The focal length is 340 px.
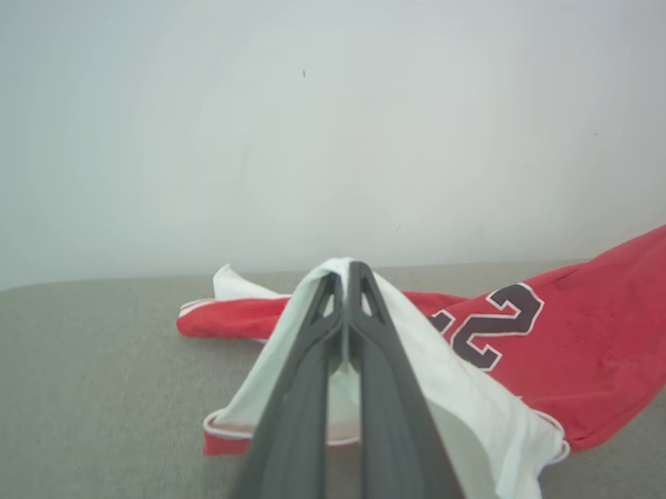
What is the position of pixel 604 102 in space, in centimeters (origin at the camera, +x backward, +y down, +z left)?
(-63.1, -28.5, -52.2)

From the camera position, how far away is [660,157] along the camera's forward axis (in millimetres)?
706

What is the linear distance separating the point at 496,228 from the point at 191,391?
2.087 ft

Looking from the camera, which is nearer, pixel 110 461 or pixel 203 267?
pixel 110 461

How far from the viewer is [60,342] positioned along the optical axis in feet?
1.100

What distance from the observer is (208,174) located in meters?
0.545

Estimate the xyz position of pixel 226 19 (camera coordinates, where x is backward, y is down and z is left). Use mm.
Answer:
(-473, -317, 146)

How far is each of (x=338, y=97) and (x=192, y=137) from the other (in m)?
0.232

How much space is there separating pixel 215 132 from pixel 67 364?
366 mm

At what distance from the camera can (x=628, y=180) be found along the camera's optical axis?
71.4 cm

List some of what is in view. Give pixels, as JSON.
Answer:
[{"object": "white cloth", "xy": [451, 408]}]

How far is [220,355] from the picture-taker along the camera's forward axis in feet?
1.066

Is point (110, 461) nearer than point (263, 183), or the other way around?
point (110, 461)

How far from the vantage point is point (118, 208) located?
53.7 cm

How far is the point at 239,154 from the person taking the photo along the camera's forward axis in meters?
0.543

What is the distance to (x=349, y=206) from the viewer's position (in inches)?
24.06

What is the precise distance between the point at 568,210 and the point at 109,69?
866mm

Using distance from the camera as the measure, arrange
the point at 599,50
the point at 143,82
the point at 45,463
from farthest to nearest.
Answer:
the point at 599,50 > the point at 143,82 > the point at 45,463
